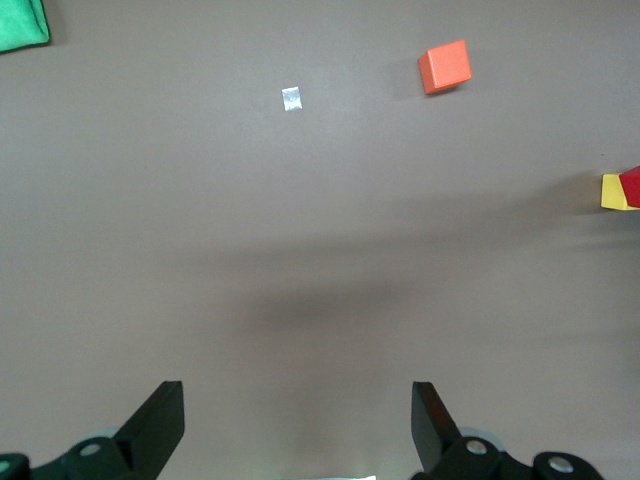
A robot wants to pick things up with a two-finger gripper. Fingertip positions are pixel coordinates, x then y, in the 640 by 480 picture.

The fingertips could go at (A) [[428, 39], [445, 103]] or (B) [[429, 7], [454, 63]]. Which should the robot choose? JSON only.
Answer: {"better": "A", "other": "finger_hits_object"}

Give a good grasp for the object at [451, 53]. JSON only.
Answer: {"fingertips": [[414, 83], [471, 62]]}

